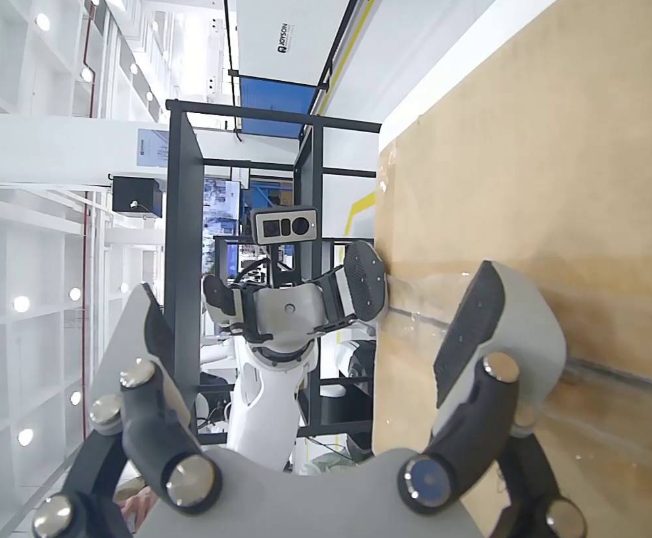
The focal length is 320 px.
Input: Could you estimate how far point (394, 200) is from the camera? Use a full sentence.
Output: The distance between the lens and point (394, 200) is 8.5 in.
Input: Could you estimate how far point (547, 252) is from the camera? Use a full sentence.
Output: The distance between the lens and point (547, 252) is 4.1 in.
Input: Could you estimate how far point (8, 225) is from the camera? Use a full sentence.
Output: The distance between the lens and point (8, 225) is 132.4 in.
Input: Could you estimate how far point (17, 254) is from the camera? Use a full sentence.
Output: The distance between the lens and point (17, 254) is 138.1 in.
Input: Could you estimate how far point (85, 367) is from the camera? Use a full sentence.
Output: The distance between the lens and point (85, 367) is 172.5 in.
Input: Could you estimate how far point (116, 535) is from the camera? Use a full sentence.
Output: The distance between the lens and point (116, 535) is 2.5 in.
